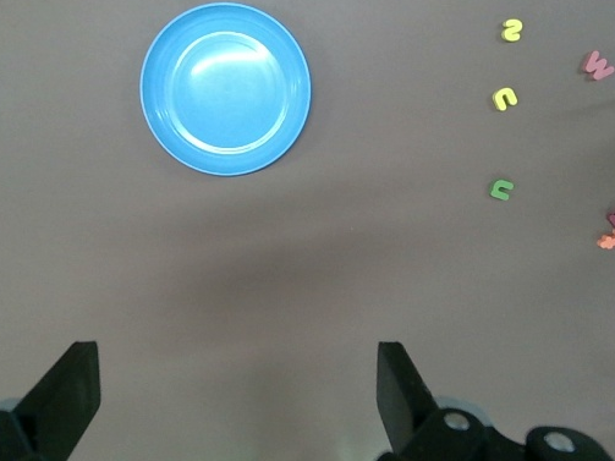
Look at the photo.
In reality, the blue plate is 0.195 m wide.
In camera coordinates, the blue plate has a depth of 0.563 m.
